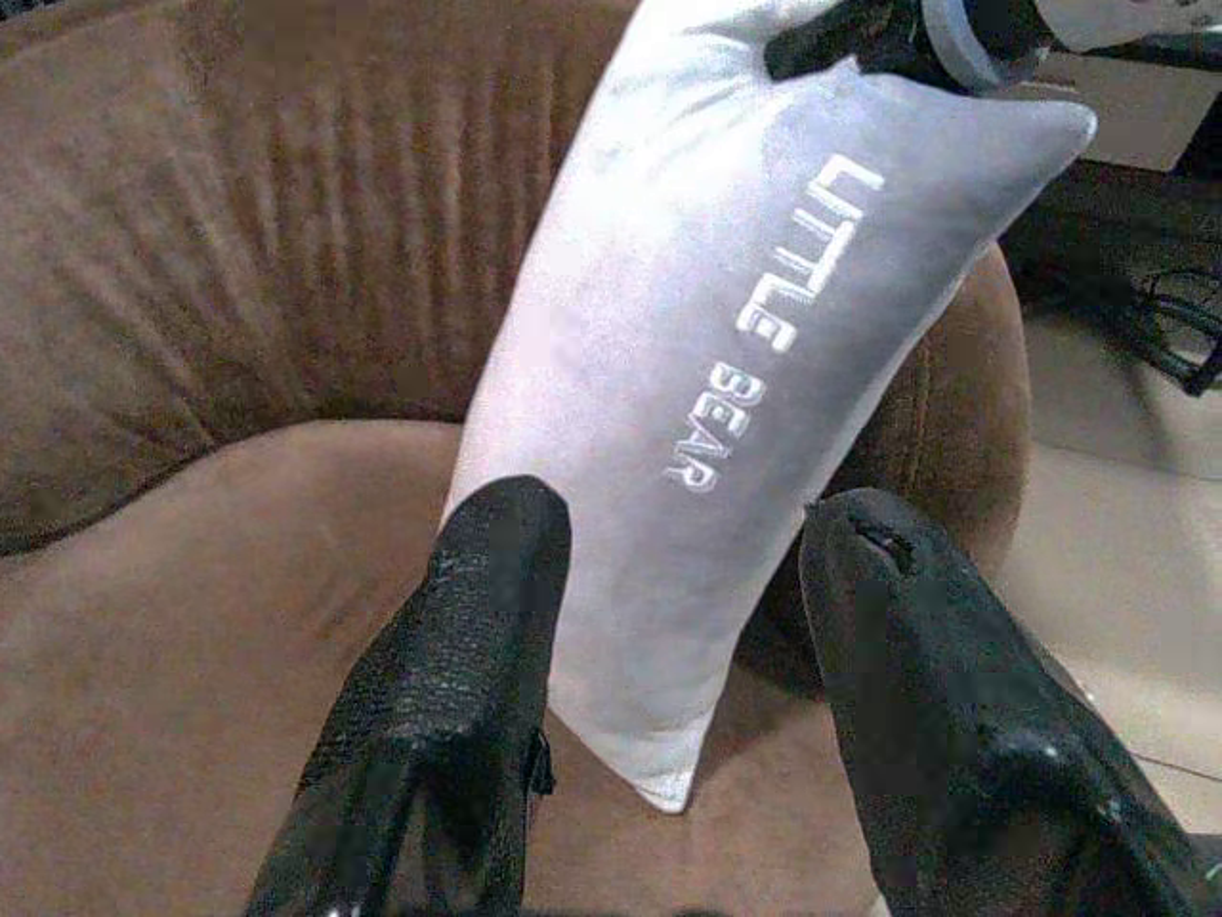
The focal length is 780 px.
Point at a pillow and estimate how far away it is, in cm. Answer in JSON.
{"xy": [753, 239], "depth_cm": 35.0}
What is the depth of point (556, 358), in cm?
43.0
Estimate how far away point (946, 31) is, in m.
0.296
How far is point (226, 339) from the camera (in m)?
0.671
